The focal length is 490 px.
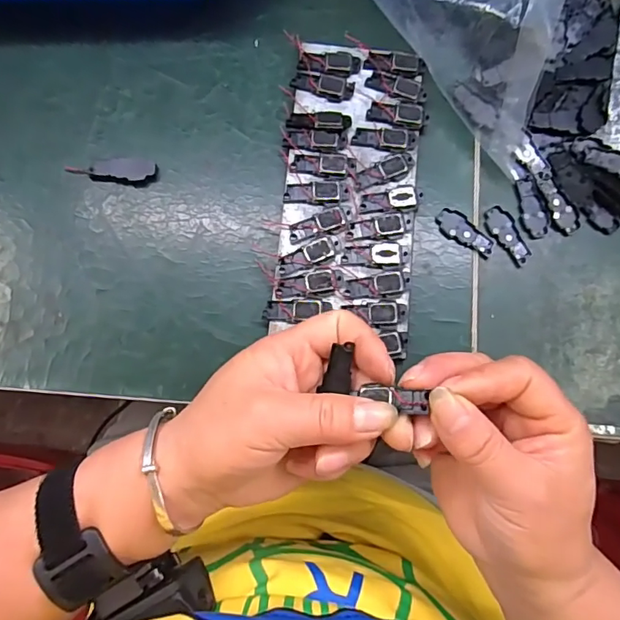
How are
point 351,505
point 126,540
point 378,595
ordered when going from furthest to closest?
point 351,505 > point 378,595 > point 126,540

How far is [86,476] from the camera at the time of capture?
0.238 metres

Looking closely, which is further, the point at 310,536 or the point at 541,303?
the point at 310,536

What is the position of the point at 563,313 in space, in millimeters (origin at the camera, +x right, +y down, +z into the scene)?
(152, 2, 294)

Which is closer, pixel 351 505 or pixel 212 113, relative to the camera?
pixel 212 113

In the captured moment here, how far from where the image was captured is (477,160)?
1.024 ft

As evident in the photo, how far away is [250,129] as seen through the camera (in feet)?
1.020

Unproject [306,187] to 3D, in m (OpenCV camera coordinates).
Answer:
(-0.002, -0.074, 0.296)

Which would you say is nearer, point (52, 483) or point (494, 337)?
point (52, 483)

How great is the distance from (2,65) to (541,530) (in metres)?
0.400

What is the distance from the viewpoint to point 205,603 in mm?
259

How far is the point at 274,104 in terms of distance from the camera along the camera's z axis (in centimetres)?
31.5

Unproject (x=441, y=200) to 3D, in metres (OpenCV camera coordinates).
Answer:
(0.082, -0.068, 0.305)

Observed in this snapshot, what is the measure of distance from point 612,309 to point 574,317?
2.4cm

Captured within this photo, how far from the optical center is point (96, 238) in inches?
11.48

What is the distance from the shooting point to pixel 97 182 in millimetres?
299

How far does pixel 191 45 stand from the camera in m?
0.325

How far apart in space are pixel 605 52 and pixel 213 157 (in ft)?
0.868

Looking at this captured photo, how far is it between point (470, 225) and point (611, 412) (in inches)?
5.36

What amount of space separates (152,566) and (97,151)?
9.51 inches

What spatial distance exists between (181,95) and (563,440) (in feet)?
0.957

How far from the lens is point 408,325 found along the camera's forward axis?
0.941ft

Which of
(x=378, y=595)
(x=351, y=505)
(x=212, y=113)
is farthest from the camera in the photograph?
(x=351, y=505)
